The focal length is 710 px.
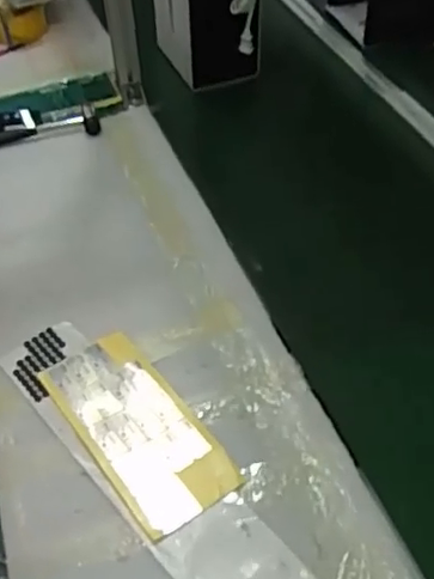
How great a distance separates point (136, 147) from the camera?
1.229 m

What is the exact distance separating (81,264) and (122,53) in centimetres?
49.8

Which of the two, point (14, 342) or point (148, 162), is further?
point (148, 162)

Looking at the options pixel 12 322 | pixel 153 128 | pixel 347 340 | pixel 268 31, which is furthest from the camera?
pixel 268 31

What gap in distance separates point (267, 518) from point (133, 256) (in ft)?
1.554

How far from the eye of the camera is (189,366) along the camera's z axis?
881 millimetres

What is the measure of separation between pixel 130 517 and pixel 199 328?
269 mm

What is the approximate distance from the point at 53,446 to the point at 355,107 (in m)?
0.816

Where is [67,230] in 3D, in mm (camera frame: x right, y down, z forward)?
(-236, -93, 1117)

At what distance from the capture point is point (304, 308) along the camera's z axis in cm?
118.6

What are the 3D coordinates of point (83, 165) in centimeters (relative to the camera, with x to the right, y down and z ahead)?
(-22.9, -21.0, 121.8)

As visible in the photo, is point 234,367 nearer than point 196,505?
No

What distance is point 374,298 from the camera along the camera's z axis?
112.3 centimetres

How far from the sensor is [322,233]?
1228 millimetres

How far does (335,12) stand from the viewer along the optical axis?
1.597m

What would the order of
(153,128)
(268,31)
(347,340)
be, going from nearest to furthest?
(347,340) < (153,128) < (268,31)

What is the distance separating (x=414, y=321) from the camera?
106.5cm

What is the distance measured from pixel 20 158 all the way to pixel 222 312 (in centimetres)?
54.0

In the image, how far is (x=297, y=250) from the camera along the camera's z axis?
1237 millimetres

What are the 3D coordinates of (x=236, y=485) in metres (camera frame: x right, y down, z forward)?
(0.021, 0.212, 0.757)

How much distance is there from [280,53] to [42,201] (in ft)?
2.036

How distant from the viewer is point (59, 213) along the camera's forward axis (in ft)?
3.762

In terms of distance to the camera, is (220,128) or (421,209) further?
(220,128)
